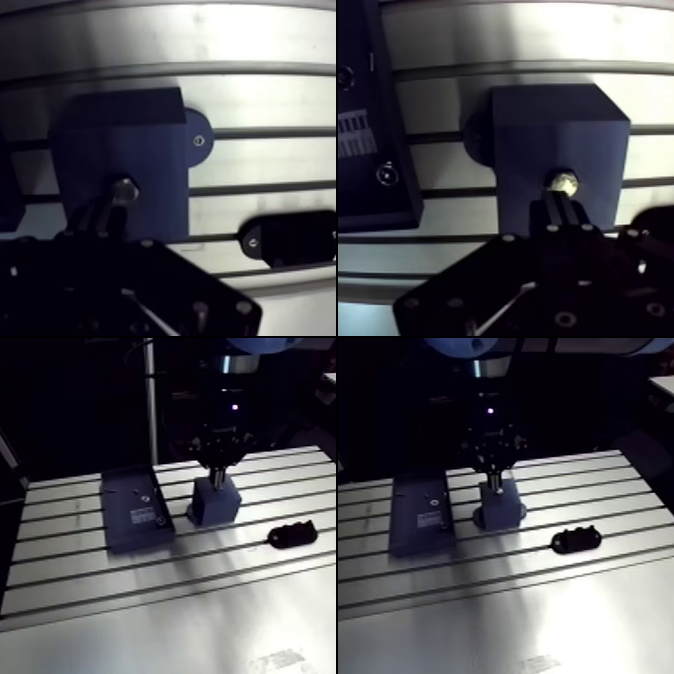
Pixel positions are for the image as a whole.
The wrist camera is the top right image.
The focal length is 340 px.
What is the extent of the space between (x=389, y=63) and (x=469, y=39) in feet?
0.188

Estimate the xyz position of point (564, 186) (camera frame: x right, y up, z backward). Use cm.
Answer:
(3.2, -1.0, -18.7)

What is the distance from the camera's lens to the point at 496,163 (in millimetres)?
183

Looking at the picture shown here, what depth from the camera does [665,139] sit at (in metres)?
0.259

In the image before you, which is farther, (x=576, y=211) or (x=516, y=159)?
(x=516, y=159)

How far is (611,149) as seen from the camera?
0.182 m

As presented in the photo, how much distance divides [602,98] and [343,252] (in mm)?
274

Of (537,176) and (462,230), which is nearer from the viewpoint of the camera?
(537,176)

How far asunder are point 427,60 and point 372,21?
49 mm

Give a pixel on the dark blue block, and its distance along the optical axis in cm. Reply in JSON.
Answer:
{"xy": [562, 125], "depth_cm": 17.5}

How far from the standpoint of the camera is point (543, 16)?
21.0 cm

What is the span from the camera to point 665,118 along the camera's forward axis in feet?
0.816

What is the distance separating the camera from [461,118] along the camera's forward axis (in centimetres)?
24.4

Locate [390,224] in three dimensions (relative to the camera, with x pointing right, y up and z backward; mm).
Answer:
(-89, -44, -251)

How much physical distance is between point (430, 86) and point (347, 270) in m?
0.217

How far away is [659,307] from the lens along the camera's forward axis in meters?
0.082

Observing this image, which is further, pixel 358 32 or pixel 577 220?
pixel 358 32

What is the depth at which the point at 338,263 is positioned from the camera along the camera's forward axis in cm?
31.4
